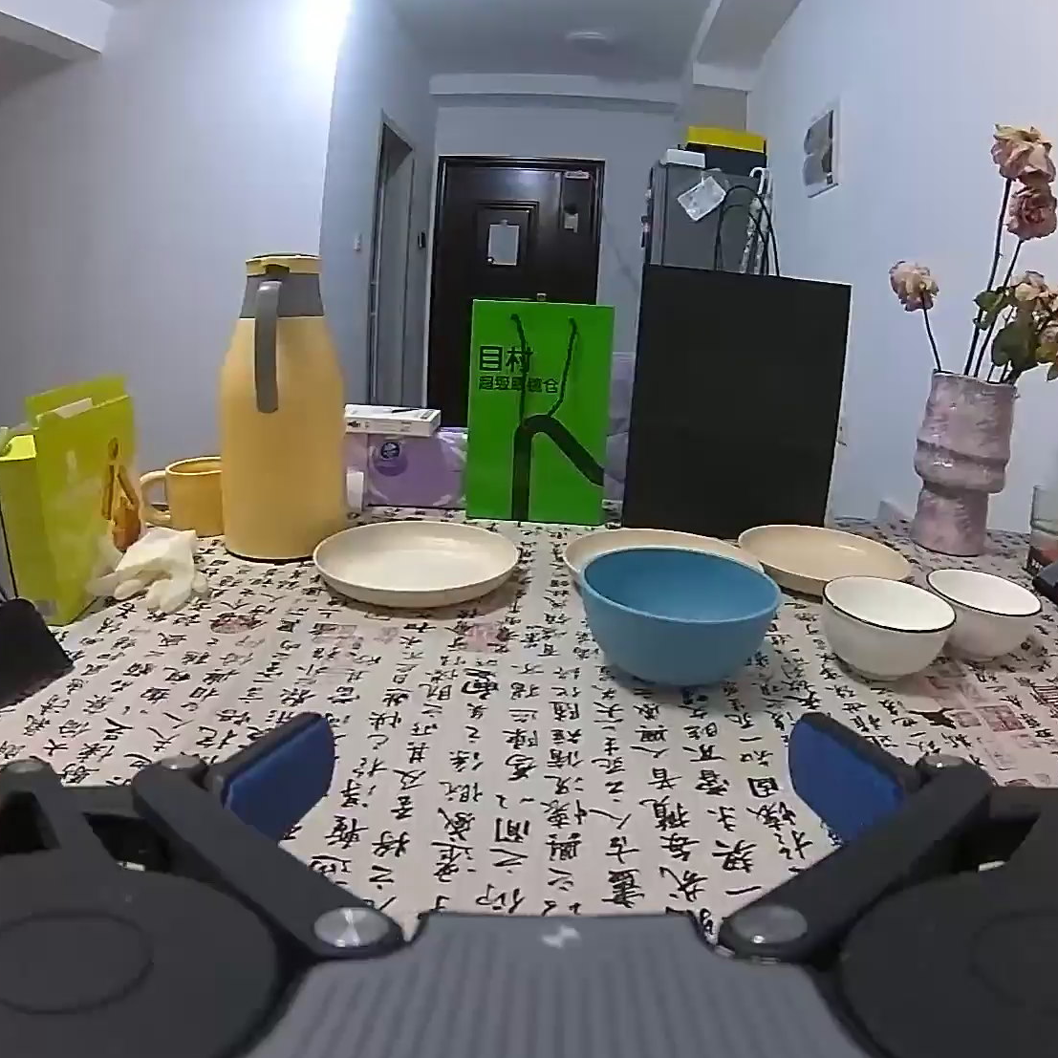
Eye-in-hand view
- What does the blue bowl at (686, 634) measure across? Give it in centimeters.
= 13.2
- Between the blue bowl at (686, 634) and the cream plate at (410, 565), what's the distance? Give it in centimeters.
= 36.3
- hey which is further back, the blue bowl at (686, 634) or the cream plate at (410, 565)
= cream plate
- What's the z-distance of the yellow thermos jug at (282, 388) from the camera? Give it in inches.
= 26.7
